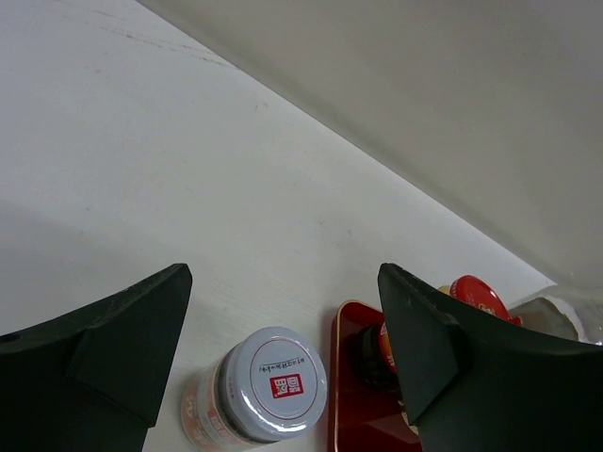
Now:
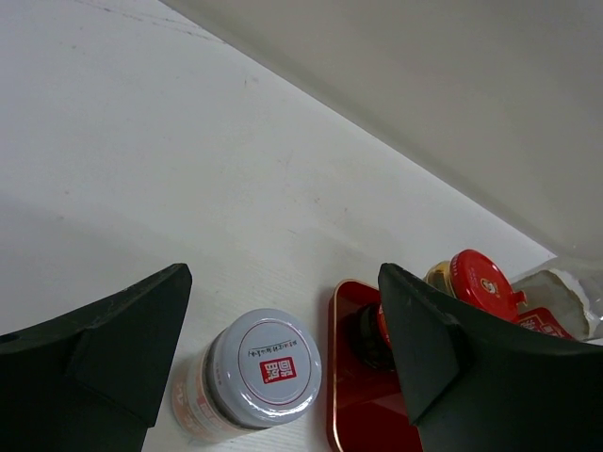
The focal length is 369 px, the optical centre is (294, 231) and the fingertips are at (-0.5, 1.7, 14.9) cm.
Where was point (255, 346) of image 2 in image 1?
[266, 362]
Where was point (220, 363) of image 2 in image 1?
[232, 377]
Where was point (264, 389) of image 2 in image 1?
[273, 403]
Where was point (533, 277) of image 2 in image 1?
[530, 304]
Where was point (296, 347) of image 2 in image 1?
[303, 365]
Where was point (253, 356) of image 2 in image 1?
[264, 372]
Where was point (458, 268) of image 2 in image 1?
[457, 293]
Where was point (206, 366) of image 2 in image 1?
[219, 380]
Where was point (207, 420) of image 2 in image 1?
[216, 433]
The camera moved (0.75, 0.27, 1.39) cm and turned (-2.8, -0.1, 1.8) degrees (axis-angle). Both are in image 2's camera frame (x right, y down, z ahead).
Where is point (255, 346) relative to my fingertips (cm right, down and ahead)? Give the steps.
Match in image 1: (266, 362)
Lens distortion: small
With the camera's turn undone = (266, 362) rotated by (2.8, 0.1, -1.8) degrees = (271, 343)
Shift in x = 271 - 255 = 16 px
Pixels from centre = 271 - 294 = -23 px
Depth = (focal length * move right - pixels from centre * move ahead) / shift = (369 * 0.75 - (-23) * 1.39) / 16 = (276.75 - (-31.97)) / 16 = 308.72 / 16 = 19.3 cm
Right of the camera = (x - centre x) * depth / focal length = (255 - 294) * 19.3 / 369 = -2.0 cm
Down from the camera = (y - centre y) * depth / focal length = (346 - 231) * 19.3 / 369 = 6.0 cm
From the fingertips = (right, down, depth) - fingertips = (-2.0, 6.0, 19.3) - (-0.5, 1.7, 14.9) = (-1.5, 4.3, 4.4) cm
Between the fingers? no
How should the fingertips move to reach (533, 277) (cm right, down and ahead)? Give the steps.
Match in image 1: (530, 304)
Lens distortion: small
With the camera's turn undone = (530, 304) rotated by (2.8, 0.1, -1.8) degrees = (531, 278)
Shift in x = 531 - 533 = -2 px, too small to triangulate
Estimated depth: about 29.2 cm
Right of the camera: about 19.2 cm
Down from the camera: about 3.7 cm
From the fingertips = (right, down, depth) - fingertips = (19.2, 3.7, 29.2) - (-0.5, 1.7, 14.9) = (19.7, 2.0, 14.3) cm
Between the fingers? no
